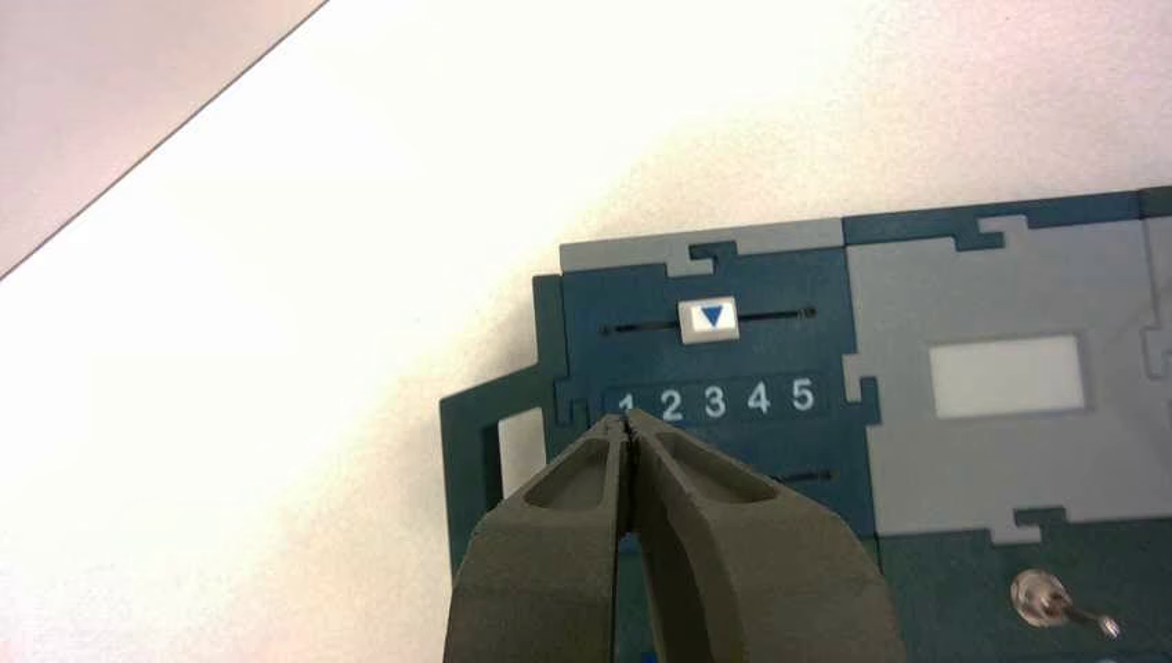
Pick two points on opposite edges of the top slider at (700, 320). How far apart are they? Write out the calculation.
Actual size ≈ 1.9 cm
Edge pixels: (679, 323), (736, 317)
Size in the image = √((736 - 679)² + (323 - 317)²) = 57 px
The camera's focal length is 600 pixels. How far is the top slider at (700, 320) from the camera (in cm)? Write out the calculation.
Depth = focal length · actual size / size in the image = 600 · 1.9 / 57 = 20.0 cm
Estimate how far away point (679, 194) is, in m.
0.30
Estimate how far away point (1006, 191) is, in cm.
28.7
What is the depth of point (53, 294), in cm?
31.9
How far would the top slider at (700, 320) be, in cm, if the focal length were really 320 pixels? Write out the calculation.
Depth = focal length · actual size / size in the image = 320 · 1.9 / 57 = 10.7 cm
